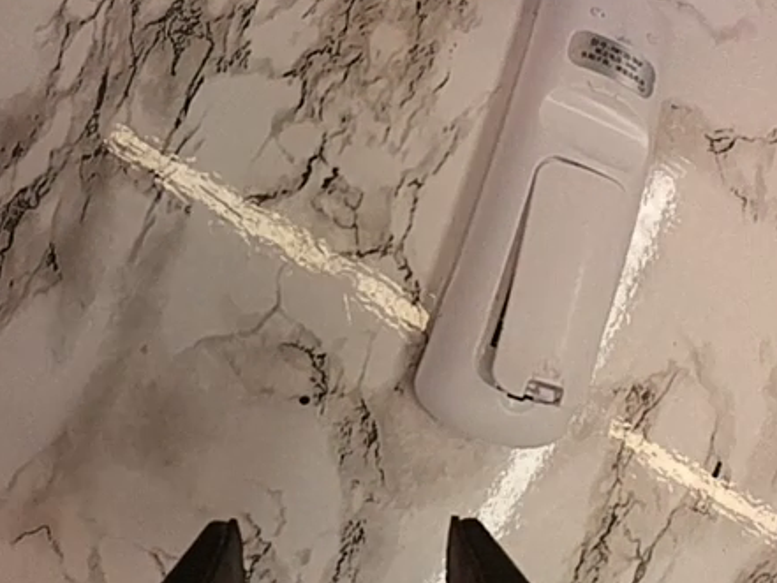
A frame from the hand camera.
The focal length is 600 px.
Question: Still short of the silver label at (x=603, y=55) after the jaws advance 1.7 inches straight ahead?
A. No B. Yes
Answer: B. Yes

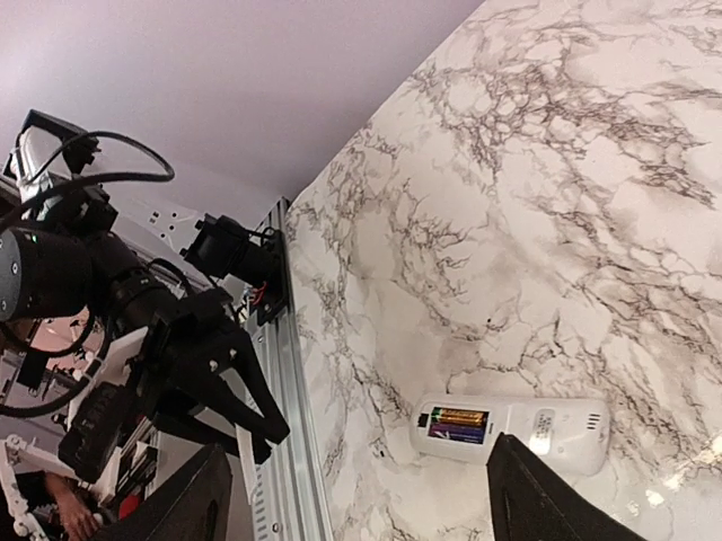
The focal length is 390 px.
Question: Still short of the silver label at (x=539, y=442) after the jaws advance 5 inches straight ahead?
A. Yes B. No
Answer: B. No

